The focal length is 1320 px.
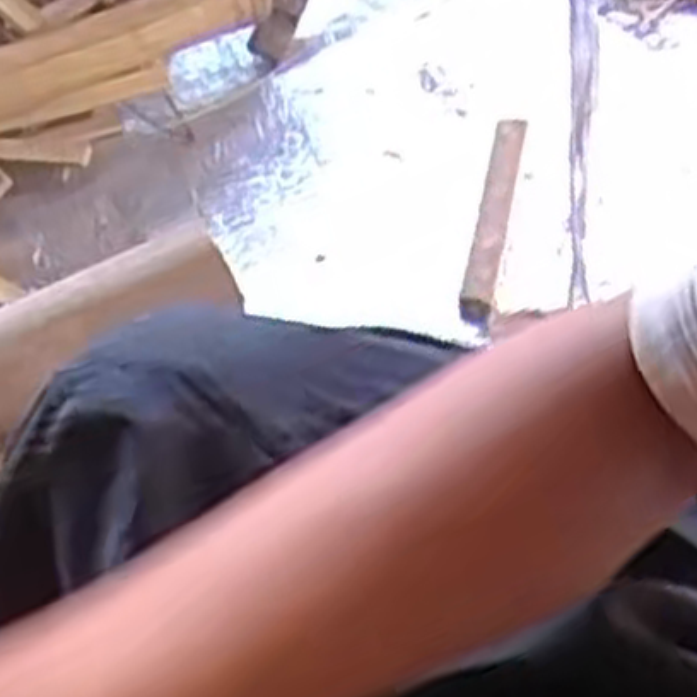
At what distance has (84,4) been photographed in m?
1.08

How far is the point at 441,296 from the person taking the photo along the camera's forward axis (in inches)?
34.34

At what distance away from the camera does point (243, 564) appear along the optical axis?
0.32m

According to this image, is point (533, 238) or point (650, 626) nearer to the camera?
point (650, 626)

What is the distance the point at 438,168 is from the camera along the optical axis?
92.0 cm

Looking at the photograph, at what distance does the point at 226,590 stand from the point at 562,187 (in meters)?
0.62

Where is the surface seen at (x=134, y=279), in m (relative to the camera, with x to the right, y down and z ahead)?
(-0.126, -0.041, 0.794)

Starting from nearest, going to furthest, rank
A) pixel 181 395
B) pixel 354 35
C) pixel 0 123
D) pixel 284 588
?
pixel 284 588, pixel 181 395, pixel 0 123, pixel 354 35

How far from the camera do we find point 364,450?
0.36 metres

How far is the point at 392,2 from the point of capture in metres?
1.06

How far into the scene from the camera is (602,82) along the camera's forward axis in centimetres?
95.1

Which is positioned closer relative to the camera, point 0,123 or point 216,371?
point 216,371

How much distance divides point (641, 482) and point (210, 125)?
25.58 inches

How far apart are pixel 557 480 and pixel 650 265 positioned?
19.50 inches

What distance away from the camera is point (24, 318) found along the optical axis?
77.1cm

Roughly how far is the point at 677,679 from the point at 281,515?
0.554ft

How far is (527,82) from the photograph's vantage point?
956 millimetres

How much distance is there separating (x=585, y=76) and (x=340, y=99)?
7.05 inches

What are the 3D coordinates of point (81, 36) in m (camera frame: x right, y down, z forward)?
(-0.181, -0.212, 0.923)

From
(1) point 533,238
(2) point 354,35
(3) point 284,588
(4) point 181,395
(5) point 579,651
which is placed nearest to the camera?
(3) point 284,588

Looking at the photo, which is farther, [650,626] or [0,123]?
[0,123]

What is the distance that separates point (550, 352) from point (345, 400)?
13.7 centimetres

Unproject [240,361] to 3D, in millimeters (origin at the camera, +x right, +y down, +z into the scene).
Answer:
(-43, 5, 529)
